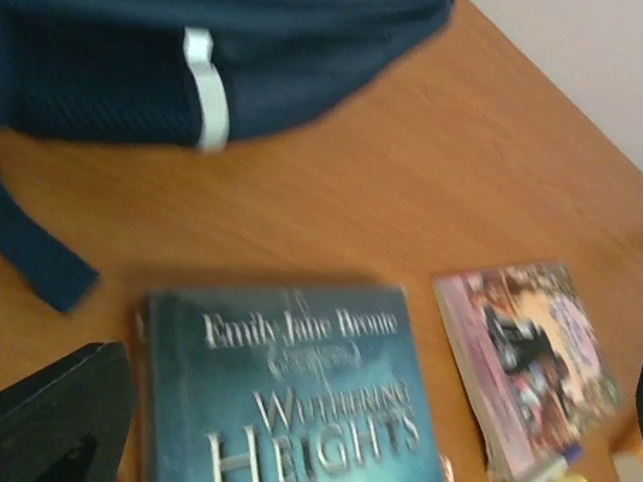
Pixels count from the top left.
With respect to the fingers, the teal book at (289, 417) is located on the left.
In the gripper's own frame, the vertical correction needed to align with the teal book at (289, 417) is 116 mm down.
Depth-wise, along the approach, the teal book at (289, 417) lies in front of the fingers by 95 mm.
